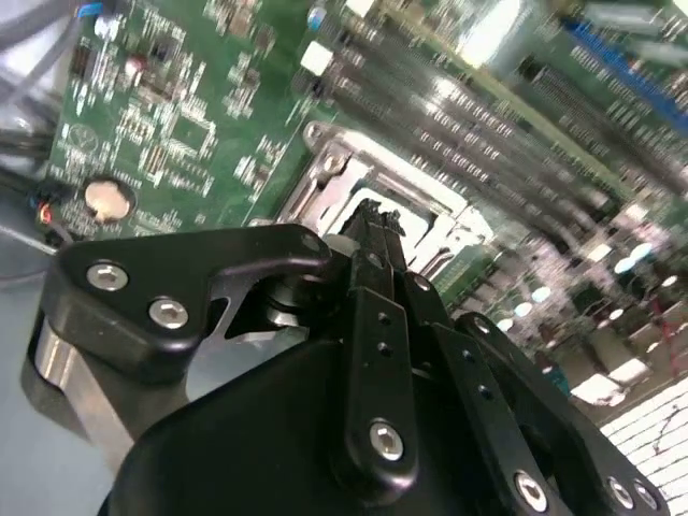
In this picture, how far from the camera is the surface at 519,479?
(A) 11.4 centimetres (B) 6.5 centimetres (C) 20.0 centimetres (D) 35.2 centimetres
(B) 6.5 centimetres
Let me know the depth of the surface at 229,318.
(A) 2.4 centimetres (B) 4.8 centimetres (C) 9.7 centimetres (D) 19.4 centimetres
(C) 9.7 centimetres
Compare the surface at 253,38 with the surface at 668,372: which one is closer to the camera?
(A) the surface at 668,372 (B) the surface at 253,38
(B) the surface at 253,38
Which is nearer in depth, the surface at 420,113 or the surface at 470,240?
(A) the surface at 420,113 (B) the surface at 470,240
(A) the surface at 420,113
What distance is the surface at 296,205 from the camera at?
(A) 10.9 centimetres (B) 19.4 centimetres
(B) 19.4 centimetres
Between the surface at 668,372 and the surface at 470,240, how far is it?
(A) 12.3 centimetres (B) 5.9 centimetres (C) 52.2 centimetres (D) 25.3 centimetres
(A) 12.3 centimetres
